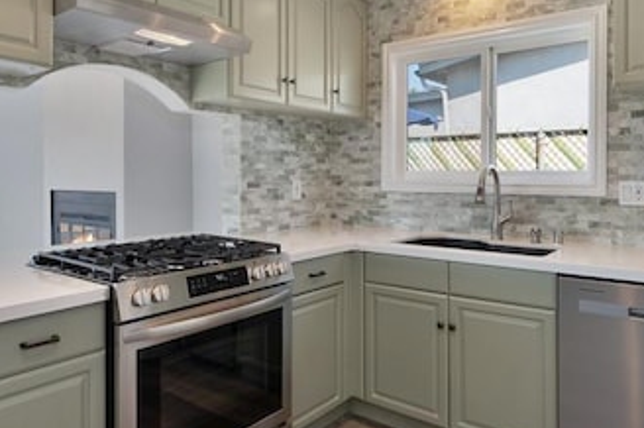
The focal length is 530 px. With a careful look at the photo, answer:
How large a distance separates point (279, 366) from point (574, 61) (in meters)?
2.01

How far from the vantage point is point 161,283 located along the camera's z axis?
5.64ft

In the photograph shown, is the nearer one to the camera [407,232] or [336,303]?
[336,303]

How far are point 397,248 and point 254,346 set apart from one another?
2.60 ft

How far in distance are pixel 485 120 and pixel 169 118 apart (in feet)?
9.60

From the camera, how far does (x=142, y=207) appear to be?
465cm

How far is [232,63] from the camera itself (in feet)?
8.00

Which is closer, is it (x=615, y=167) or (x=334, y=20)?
(x=615, y=167)

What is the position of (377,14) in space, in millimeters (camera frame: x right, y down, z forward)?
(351, -1235, 3174)

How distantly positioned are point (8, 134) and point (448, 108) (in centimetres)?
463

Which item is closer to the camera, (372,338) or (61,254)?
(61,254)

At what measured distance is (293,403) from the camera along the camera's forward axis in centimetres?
236

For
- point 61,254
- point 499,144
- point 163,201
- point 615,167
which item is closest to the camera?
point 61,254

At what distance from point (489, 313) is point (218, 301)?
1.11 m

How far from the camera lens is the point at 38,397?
4.97ft

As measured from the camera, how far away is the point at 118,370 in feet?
5.39

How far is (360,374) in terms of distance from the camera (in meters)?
2.66

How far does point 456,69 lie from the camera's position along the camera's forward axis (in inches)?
117

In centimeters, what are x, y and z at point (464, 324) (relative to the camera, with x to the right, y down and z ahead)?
(62, 47, 229)

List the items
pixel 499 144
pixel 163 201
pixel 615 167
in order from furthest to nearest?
pixel 163 201 > pixel 499 144 > pixel 615 167

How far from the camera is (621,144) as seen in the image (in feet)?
7.81

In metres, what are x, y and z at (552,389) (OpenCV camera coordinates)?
(0.91, 0.68, 2.09)

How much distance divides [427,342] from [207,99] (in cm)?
154
